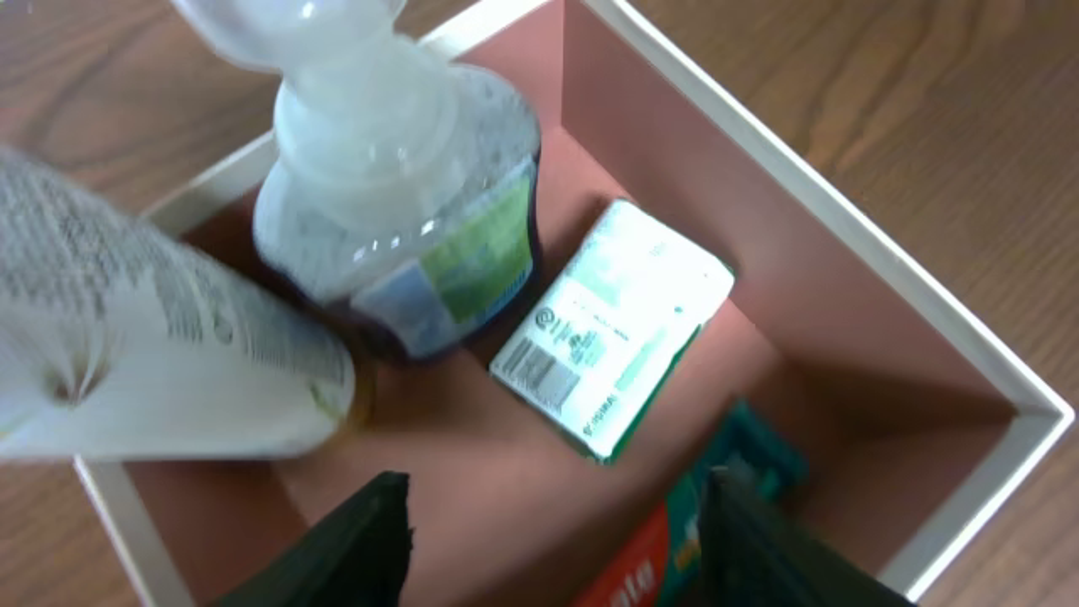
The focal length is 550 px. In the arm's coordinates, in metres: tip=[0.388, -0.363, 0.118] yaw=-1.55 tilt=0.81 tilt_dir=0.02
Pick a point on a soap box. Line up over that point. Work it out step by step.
Soap box: pixel (585, 359)
Going straight down, the gripper lands at: (538, 501)
Error right in the picture ≈ 0.016 m
Error up in the picture ≈ 0.048 m
Picture right, in the arm's axes = (cos(yaw), sin(yaw)) = (cos(-1.55), sin(-1.55)) = (0.021, -1.000)
Picture up, in the arm's axes = (-sin(yaw), cos(yaw)) = (1.000, 0.021)
Move = error right × picture right + error up × picture up = 0.016 × (0.021, -1.000) + 0.048 × (1.000, 0.021) = (0.048, -0.015) m
Target = tip + move = (0.388, -0.363) + (0.048, -0.015) = (0.436, -0.378) m
Length of the move = √(0.048² + (-0.015)²) = 0.050 m
Lined up before moving (within 0.02 m)? 0.050 ≥ 0.02, so no
